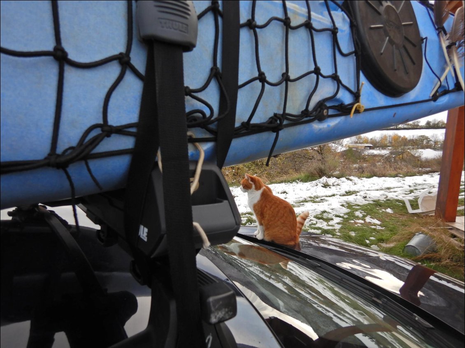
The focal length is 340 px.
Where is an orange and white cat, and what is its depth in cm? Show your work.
Position in the image: (272, 213)
Endpoints: (244, 178), (297, 243)
Apparent size = √((297 - 244)² + (243 - 178)²) = 84 px
Actual size ≈ 38.0 cm
Distance = focal length · actual size / apparent size = 340 · 38.0 / 84 = 153.8 cm
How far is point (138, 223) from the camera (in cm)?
53.9
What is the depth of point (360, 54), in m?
0.772
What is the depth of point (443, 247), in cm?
216.9
